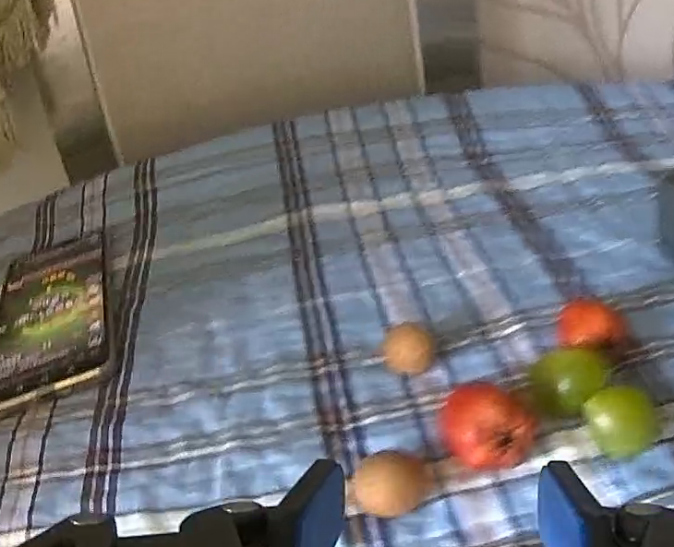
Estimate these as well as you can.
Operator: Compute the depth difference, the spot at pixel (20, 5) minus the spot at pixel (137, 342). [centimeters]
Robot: 14.2cm.
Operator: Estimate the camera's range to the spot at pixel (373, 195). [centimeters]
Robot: 45.0cm.
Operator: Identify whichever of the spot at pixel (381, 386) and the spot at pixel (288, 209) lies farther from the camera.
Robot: The spot at pixel (288, 209).
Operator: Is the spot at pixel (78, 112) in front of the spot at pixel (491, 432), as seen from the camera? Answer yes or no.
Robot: No.
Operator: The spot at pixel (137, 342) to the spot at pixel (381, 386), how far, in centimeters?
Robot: 14.3cm.
